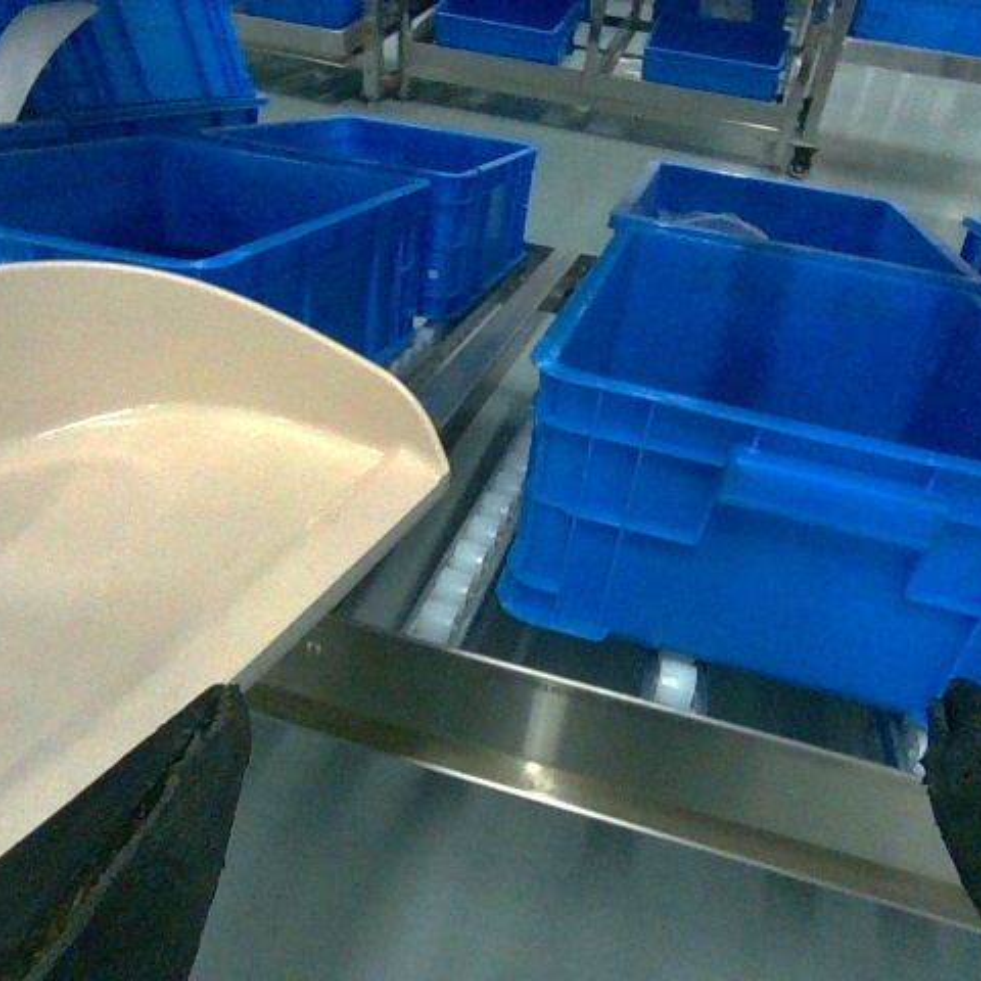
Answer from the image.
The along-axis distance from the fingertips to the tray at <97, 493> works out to 16.4 cm.
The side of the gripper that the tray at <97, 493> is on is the left.
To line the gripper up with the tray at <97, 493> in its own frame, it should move 15.1 cm to the left and 6.6 cm down.
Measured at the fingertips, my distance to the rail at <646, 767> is 36.0 cm.
